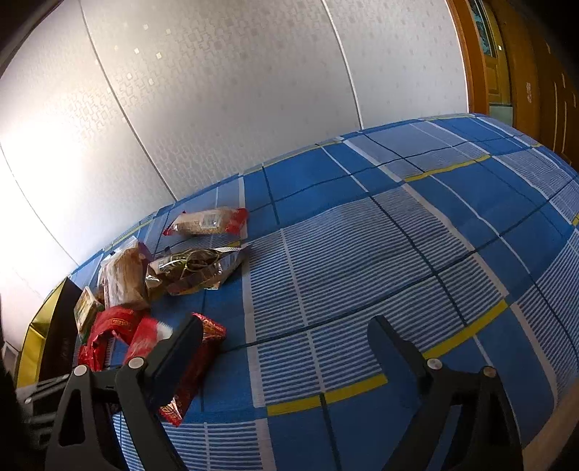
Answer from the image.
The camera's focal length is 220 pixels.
depth of the spot at (106, 221) = 14.8 inches
depth of the spot at (387, 263) = 5.7 inches
depth of the spot at (303, 202) = 9.0 inches
depth of the spot at (323, 191) = 9.1 inches
depth of the spot at (335, 285) = 5.8 inches
depth of the spot at (282, 245) = 7.6 inches
